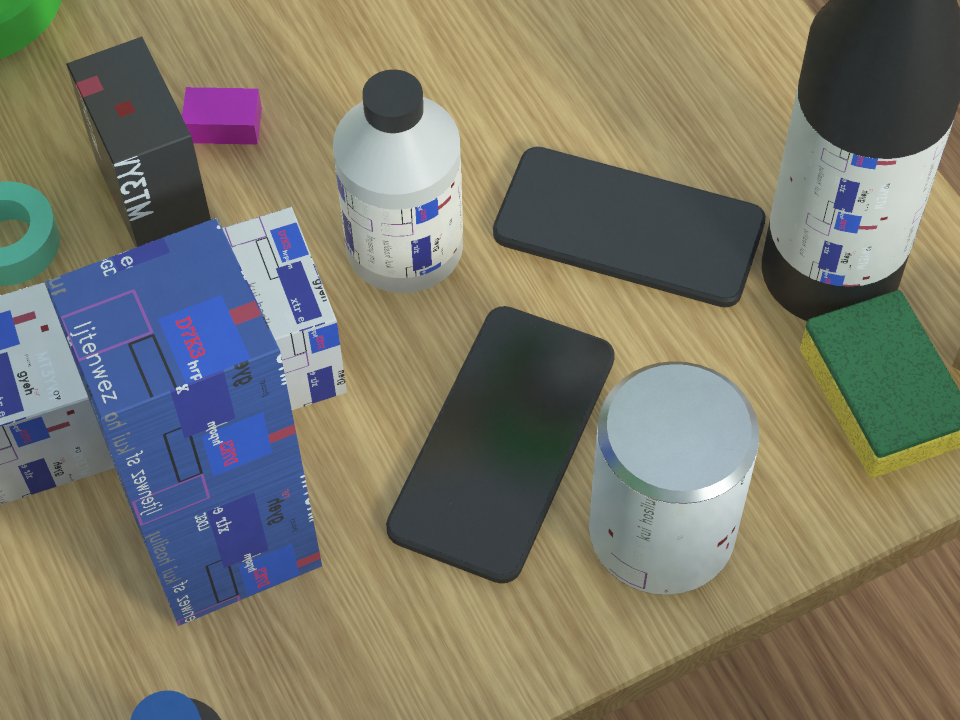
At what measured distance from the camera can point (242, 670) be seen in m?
0.925

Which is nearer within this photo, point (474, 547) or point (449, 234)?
point (474, 547)

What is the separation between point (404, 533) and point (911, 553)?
26.0cm

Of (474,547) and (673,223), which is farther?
(673,223)

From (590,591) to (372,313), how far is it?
20.0cm

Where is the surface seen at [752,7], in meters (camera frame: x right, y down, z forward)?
(0.163, -0.211, 1.137)

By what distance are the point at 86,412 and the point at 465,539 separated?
0.197 meters

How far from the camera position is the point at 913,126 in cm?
87.3

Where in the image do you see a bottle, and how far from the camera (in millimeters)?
(399, 185), 955 millimeters

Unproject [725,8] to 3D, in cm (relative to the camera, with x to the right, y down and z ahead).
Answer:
(14.7, -21.1, 113.7)

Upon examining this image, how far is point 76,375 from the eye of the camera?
92.6 centimetres

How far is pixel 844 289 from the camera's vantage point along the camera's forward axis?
990mm

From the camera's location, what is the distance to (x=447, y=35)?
1.129 m

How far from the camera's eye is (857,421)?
0.963 meters

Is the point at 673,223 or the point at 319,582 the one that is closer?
the point at 319,582

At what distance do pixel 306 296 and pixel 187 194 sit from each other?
116 millimetres

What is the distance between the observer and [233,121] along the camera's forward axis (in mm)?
1075

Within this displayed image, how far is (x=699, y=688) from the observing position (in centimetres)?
158.5
